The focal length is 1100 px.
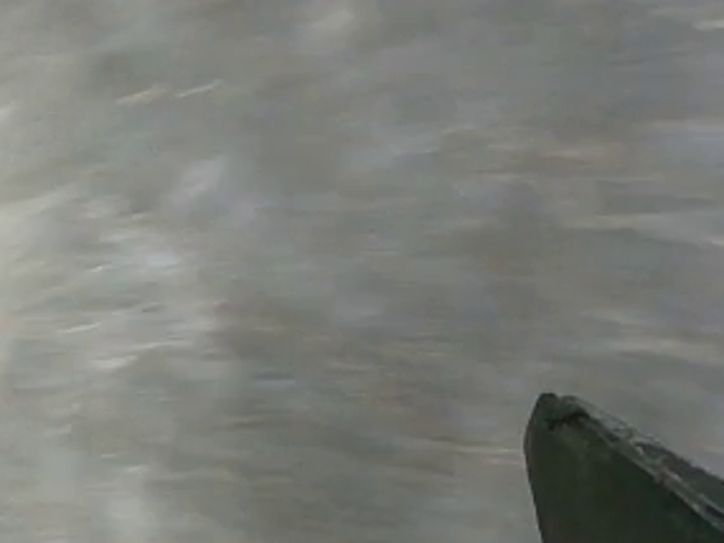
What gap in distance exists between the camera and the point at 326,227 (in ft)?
0.718

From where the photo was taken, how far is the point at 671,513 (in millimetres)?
107

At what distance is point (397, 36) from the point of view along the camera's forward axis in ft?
0.712

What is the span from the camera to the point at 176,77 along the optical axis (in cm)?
21.7

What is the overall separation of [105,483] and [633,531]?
0.133m

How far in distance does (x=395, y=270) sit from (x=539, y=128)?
0.039m

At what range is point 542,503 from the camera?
5.92 inches

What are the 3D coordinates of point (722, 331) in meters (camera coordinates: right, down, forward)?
(0.068, 0.012, 0.220)

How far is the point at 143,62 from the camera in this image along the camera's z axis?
0.217 meters

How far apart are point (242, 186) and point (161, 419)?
0.050 m

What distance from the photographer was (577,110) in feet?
0.715

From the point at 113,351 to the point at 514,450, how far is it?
8.3 centimetres

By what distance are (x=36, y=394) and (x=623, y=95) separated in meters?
0.131

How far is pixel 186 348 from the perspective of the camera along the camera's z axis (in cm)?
22.0

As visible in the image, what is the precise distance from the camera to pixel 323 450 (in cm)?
22.1

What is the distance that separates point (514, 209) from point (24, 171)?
0.098m

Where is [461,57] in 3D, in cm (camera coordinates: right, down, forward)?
(1.8, -4.1, 21.7)

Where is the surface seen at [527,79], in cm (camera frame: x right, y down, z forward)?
(3.1, -3.7, 21.8)
